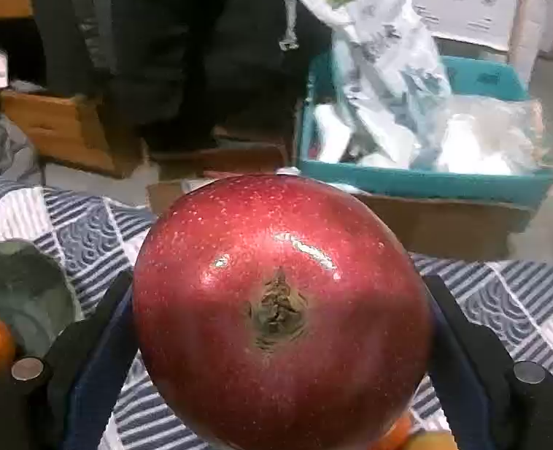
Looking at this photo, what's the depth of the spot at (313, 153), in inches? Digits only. 25
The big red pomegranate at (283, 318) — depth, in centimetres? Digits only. 8
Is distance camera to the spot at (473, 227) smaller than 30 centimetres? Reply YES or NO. NO
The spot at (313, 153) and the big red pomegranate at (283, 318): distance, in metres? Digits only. 0.56
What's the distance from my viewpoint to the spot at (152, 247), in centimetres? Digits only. 10
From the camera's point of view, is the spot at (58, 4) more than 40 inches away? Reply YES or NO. NO
